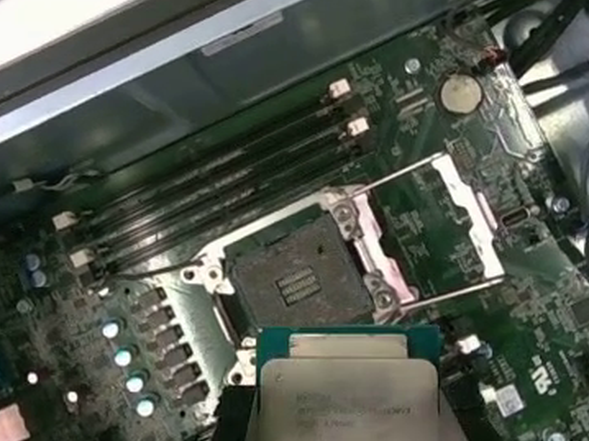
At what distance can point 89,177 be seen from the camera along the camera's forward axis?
0.326 m

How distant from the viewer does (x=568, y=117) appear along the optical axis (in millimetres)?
333

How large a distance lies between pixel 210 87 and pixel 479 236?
15.1 cm

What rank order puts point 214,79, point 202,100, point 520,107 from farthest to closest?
point 520,107, point 202,100, point 214,79

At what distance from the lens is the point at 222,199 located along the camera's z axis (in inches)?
12.83

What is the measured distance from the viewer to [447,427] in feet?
0.483

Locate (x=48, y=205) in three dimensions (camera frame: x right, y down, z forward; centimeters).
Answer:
(-12.4, -0.8, 33.2)

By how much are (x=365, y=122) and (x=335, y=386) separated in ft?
0.568

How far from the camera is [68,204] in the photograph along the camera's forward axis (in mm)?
329

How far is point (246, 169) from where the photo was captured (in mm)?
325

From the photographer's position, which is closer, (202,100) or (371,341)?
(371,341)

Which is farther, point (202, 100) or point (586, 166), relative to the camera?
point (586, 166)

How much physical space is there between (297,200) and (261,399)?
174mm

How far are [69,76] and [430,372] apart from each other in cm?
12.4

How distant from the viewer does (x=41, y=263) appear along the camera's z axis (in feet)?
1.082

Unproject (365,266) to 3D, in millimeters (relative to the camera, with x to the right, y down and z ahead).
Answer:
(34, 22, 318)

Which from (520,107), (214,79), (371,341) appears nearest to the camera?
(371,341)

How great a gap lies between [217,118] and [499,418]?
20.1 cm

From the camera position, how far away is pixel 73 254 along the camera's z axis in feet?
1.025

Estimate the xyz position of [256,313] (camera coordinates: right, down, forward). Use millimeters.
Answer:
(-18, 45, 324)

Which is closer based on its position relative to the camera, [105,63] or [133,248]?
[105,63]

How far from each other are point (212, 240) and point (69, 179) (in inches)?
2.92

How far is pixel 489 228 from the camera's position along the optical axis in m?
0.319
